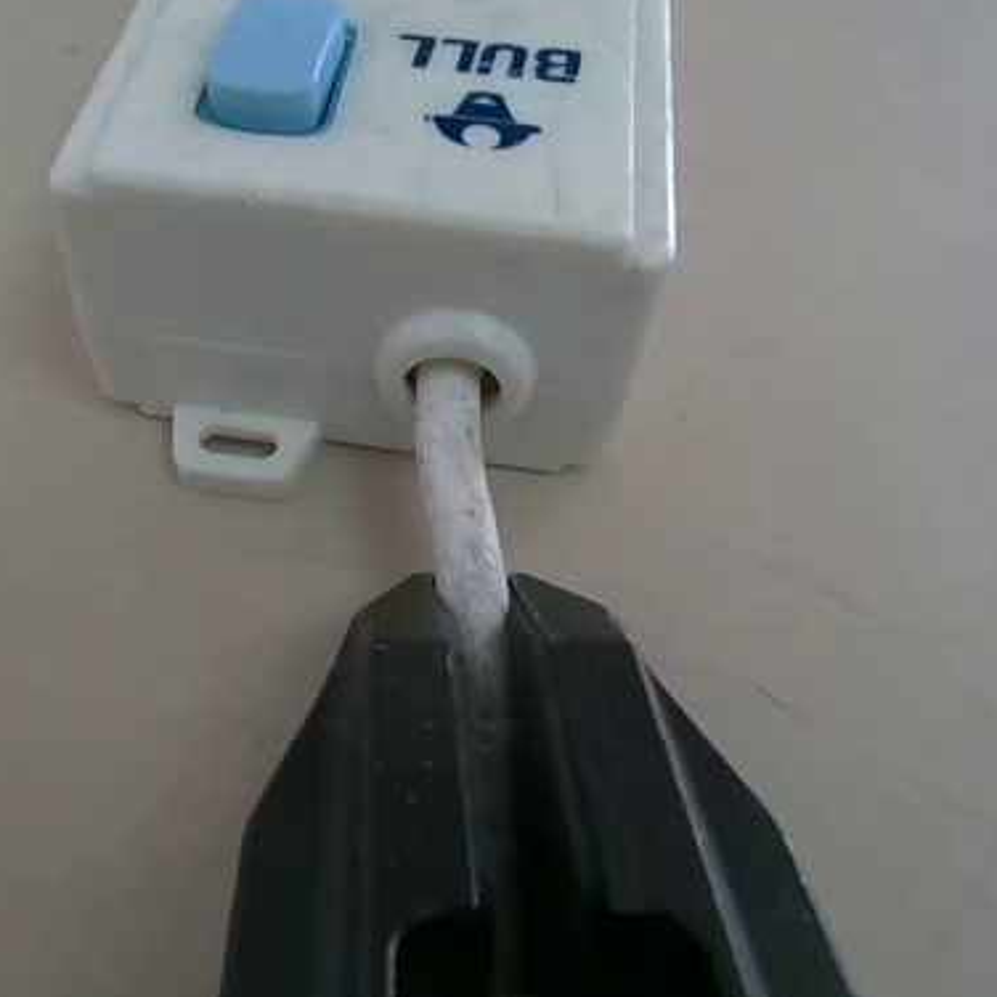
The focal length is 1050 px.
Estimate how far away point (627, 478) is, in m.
0.119
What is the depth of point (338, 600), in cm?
11.1
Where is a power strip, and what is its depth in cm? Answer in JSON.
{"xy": [364, 149], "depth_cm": 10.0}
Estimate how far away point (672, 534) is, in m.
0.115
